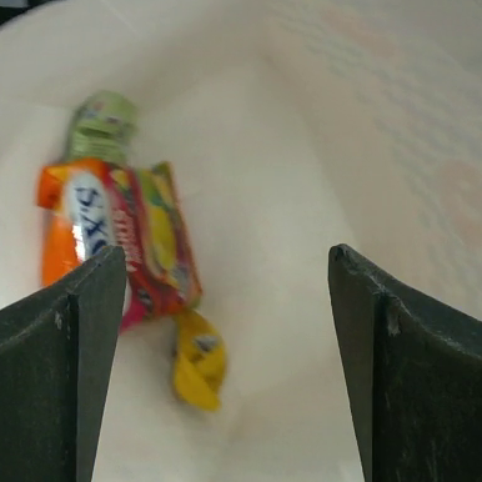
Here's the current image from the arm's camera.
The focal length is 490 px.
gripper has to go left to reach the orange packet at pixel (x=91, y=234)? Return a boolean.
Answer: true
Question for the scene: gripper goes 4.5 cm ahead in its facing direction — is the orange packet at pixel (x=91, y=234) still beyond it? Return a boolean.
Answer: true
